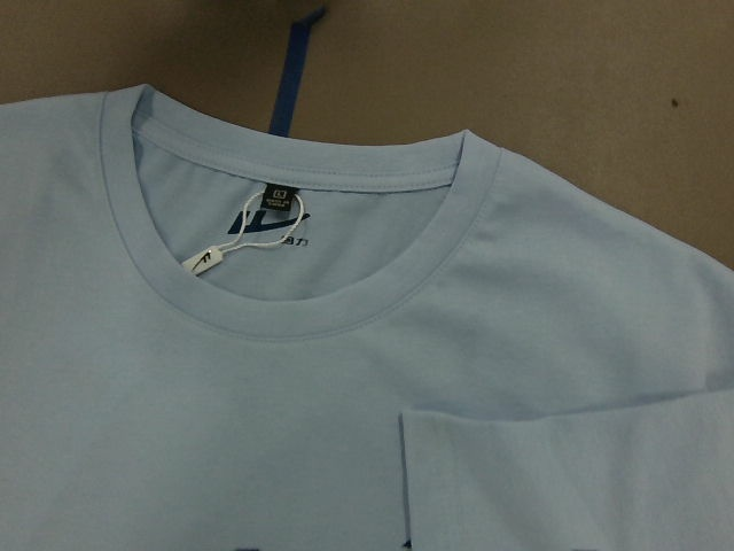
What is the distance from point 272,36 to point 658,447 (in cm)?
26.2

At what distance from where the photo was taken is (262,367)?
0.236 metres

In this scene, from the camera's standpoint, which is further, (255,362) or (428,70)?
(428,70)

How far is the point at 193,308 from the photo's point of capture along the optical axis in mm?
243

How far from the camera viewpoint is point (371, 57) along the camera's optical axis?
0.265 meters

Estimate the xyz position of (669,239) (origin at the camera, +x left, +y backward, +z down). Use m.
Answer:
(-0.135, -0.237, -0.015)

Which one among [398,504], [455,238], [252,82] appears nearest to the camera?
[398,504]

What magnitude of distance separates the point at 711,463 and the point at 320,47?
10.19 inches

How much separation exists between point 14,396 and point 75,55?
17.2cm

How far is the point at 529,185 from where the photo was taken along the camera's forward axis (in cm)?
24.5

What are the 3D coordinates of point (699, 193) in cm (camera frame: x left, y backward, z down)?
(-15.1, -24.2, -3.7)

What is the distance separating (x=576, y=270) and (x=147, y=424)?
0.202 m

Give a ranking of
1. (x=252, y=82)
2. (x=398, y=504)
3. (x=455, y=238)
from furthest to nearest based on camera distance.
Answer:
(x=252, y=82)
(x=455, y=238)
(x=398, y=504)

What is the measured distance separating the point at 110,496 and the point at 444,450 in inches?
5.68

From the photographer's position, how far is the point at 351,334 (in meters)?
0.237

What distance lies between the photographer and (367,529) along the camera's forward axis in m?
0.219

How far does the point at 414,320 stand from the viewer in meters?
0.237

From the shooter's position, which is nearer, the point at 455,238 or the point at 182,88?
the point at 455,238

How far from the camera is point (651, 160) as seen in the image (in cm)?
24.7

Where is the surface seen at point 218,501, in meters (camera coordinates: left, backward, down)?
(0.064, -0.225, 0.096)

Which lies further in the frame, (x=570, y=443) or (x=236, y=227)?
(x=236, y=227)

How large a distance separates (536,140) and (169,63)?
7.37 inches

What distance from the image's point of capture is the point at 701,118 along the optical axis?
24.9cm
